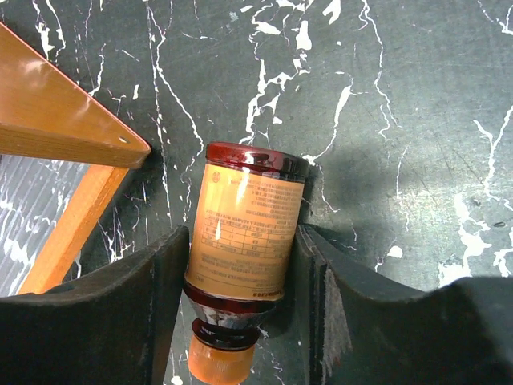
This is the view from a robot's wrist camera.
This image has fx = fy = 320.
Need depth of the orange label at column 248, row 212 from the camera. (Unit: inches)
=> It's about 4.6 in away.
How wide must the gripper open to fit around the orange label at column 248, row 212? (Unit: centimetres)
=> I'd estimate 4.0 cm.
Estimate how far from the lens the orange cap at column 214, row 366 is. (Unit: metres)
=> The orange cap at column 214, row 366 sits about 0.126 m away.
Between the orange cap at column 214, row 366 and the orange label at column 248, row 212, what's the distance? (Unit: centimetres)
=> Estimated: 6.5 cm.
